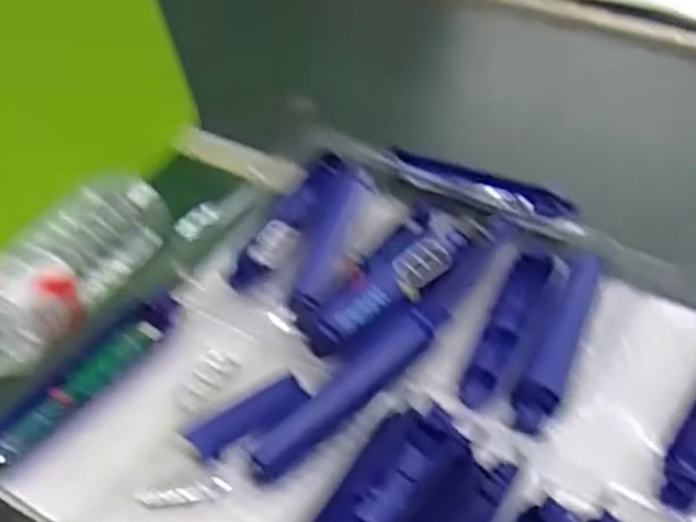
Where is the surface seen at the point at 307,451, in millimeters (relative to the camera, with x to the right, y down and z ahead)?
(-26, 123, 544)

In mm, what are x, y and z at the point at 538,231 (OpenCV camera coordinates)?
(155, -24, 681)

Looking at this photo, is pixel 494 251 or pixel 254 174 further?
pixel 254 174

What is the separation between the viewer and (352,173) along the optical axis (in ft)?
2.456

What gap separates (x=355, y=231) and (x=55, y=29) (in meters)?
0.292

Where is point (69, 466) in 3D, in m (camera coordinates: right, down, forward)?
(-0.175, 0.129, 0.537)

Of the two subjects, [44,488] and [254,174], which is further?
[254,174]

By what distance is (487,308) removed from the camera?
2.063 ft

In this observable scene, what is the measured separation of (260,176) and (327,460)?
30.4 centimetres

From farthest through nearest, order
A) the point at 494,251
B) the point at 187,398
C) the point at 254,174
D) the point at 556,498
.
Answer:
the point at 254,174
the point at 494,251
the point at 187,398
the point at 556,498

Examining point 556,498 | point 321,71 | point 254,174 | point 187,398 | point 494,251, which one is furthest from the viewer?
point 321,71

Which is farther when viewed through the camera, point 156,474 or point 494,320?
point 494,320

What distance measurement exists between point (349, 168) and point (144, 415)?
0.973 feet

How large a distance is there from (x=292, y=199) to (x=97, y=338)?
0.694 feet

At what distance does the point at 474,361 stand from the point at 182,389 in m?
0.205

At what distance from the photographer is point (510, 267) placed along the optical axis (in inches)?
25.62

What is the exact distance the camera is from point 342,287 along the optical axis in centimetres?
65.2

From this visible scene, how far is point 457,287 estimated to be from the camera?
0.650m

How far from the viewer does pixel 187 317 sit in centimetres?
63.0

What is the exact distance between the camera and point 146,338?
611 millimetres

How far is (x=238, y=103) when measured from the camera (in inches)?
42.94

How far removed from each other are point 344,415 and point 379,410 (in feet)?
0.076

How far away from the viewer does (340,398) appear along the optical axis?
0.554 m
